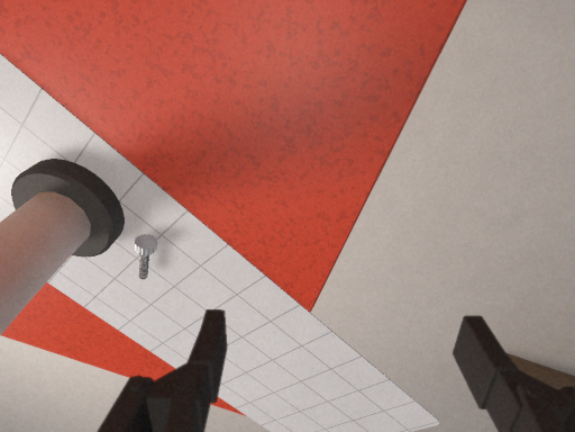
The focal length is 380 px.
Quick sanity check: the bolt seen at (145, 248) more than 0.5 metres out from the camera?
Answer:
nope
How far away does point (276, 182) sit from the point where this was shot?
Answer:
0.286 metres
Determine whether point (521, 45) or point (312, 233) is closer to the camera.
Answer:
point (312, 233)
